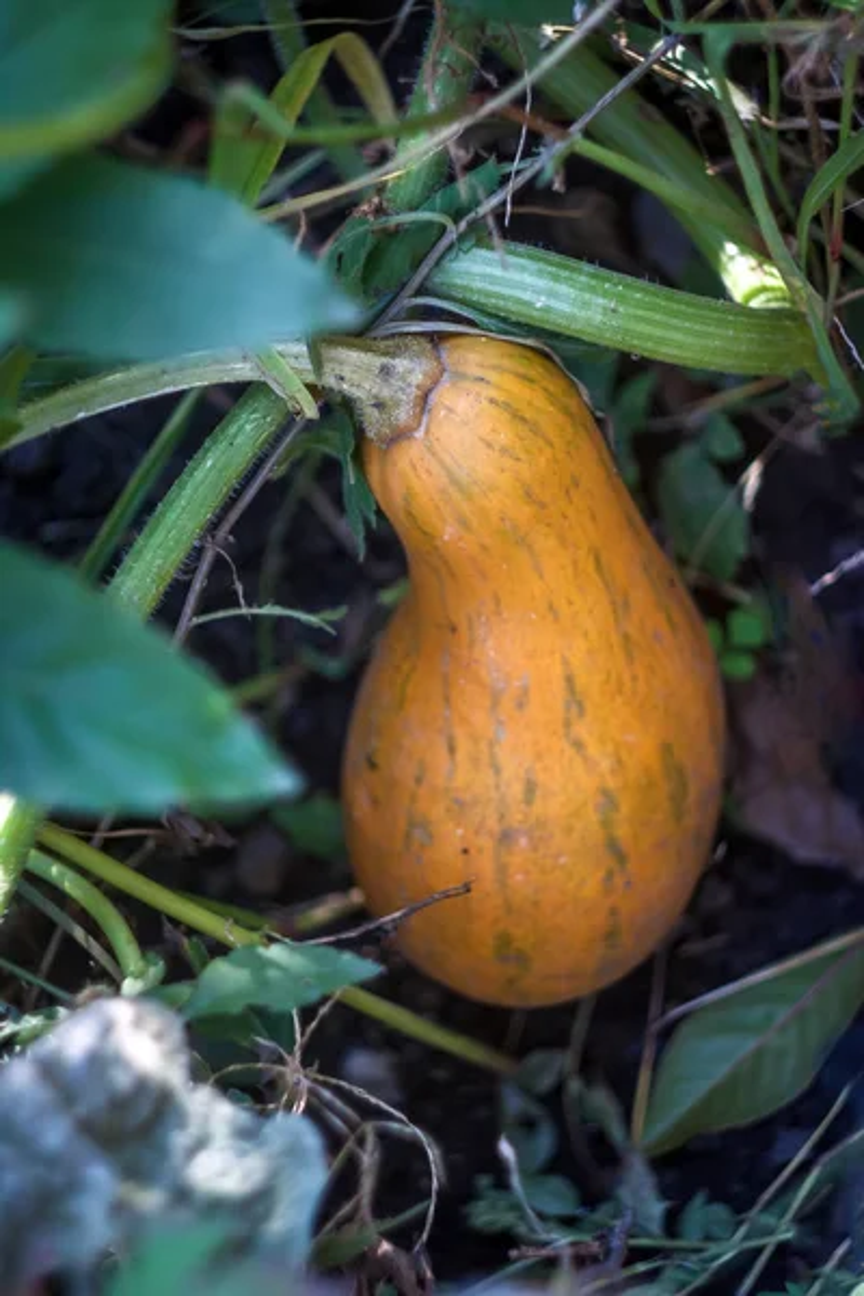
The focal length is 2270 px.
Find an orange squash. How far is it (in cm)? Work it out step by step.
Position in the image: (525, 698)
Edge pixels: (506, 342), (551, 1003)
Size in the image = √((551 − 506)² + (1003 − 342)²) = 663 px
Real size ≈ 21.7 cm
Distance = focal length × real size / size in the image = 2270 × 21.7 / 663 = 74.3 cm
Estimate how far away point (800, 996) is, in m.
0.839
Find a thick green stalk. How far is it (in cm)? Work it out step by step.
Position in the image: (623, 309)
Edge pixels: (437, 271), (817, 361)
Size in the image = √((817 − 437)² + (361 − 271)²) = 391 px
Real size ≈ 11.9 cm
Distance = focal length × real size / size in the image = 2270 × 11.9 / 391 = 69.1 cm
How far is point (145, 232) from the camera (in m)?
0.501
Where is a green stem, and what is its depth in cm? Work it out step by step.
Position in the image: (247, 936)
Edge pixels: (39, 832), (510, 1070)
Size in the image = √((510 − 39)² + (1070 − 832)²) = 528 px
Real size ≈ 16.8 cm
Distance = focal length × real size / size in the image = 2270 × 16.8 / 528 = 72.2 cm
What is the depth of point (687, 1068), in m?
0.827
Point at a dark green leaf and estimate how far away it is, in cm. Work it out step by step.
Position in the image: (275, 979)
Edge pixels: (184, 1005), (374, 964)
Size in the image = √((374 − 184)² + (1005 − 964)²) = 194 px
Real size ≈ 5.5 cm
Distance = focal length × real size / size in the image = 2270 × 5.5 / 194 = 64.4 cm
